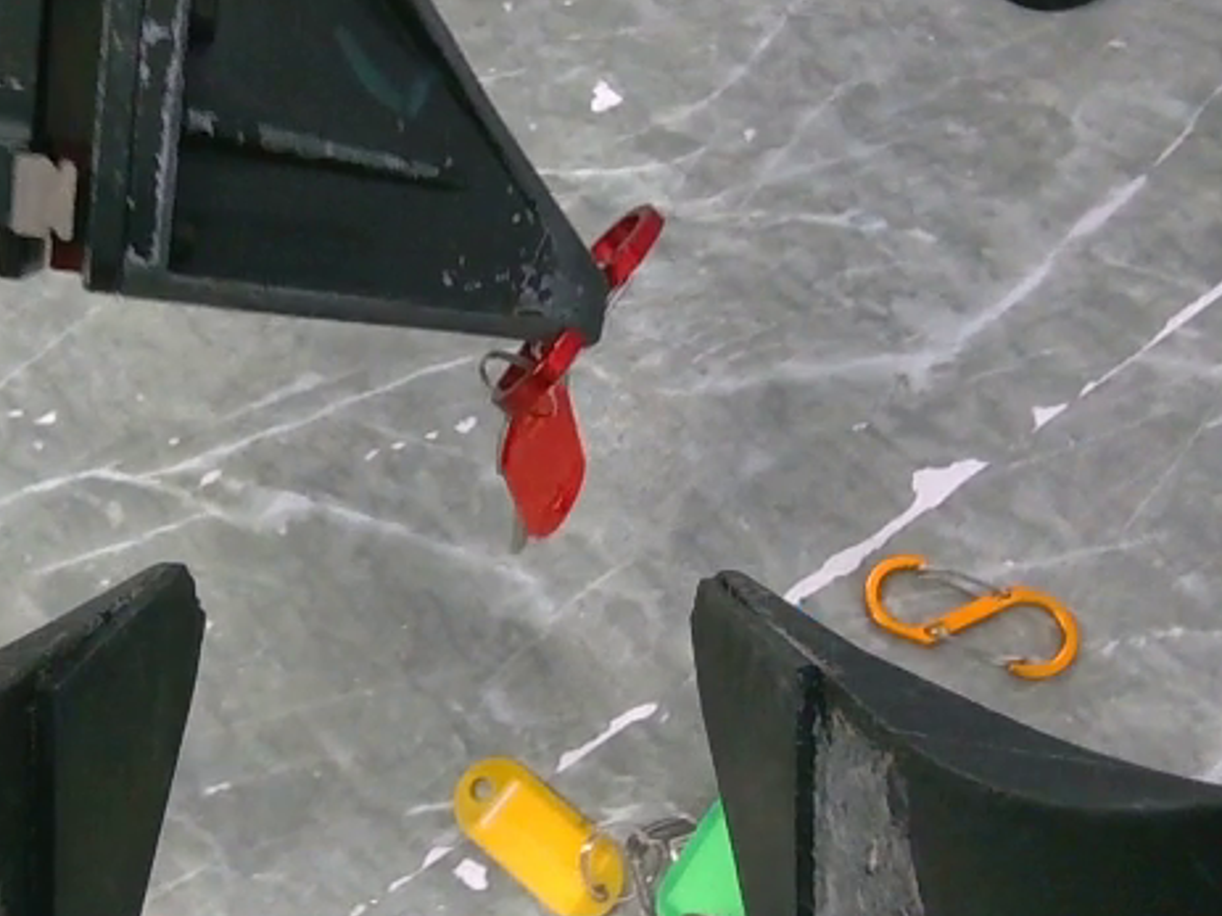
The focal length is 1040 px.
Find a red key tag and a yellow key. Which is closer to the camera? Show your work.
Red key tag: at (545, 458), depth: about 19.9 cm
Yellow key: at (574, 867), depth: about 25.5 cm
Comparison: 19.9 < 25.5
Answer: red key tag
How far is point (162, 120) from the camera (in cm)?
13.1
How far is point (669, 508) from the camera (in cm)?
29.6
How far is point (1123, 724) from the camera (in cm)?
25.1
